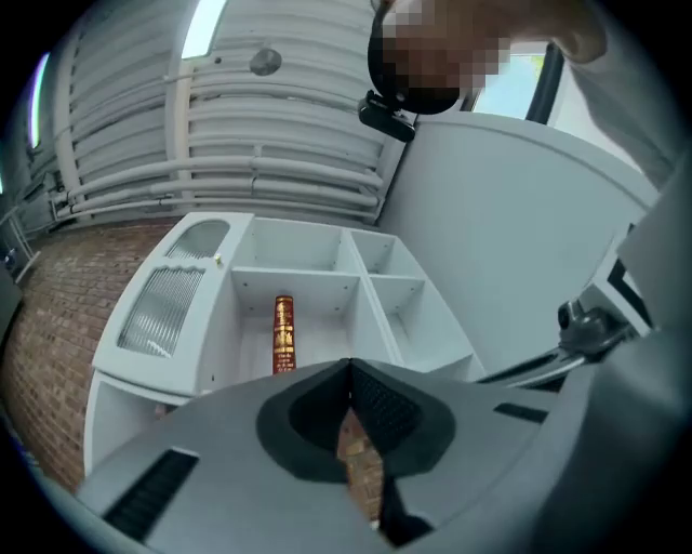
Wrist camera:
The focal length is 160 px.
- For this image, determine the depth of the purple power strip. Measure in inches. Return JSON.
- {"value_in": null}
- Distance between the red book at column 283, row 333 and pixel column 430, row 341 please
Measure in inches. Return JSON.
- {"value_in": 20.9}
